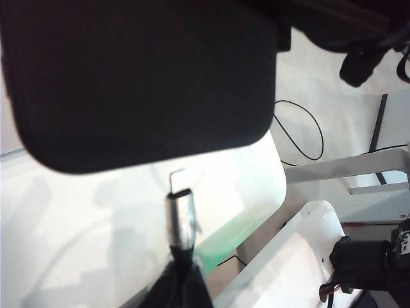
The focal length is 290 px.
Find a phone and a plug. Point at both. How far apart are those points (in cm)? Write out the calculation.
Phone: at (138, 77), depth ≈ 7.6 cm
Plug: at (179, 204), depth ≈ 9.6 cm
Offset in the image plane ≈ 3.8 cm
Depth offset = 9.6 − 7.6 = 2.0 cm
Straight-line distance = √(offset in the image plane² + depth offset²) = √(3.8² + 2.0²) = 4.3 cm
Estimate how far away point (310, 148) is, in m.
1.89
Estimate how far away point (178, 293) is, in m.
0.08
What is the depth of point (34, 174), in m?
0.23
